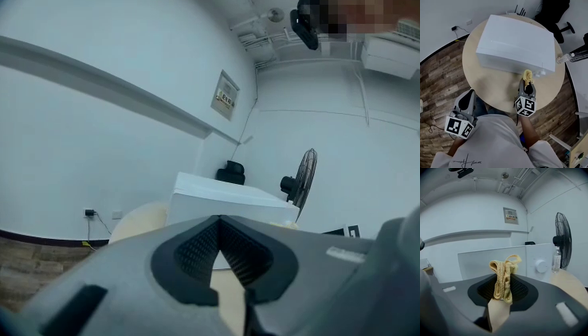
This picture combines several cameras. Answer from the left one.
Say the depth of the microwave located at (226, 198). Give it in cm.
33.3
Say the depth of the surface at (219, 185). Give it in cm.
48.8
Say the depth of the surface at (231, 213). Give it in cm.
31.6
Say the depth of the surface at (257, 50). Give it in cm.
137.1
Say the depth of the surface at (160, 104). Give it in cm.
100.2
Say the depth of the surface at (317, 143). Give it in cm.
120.6
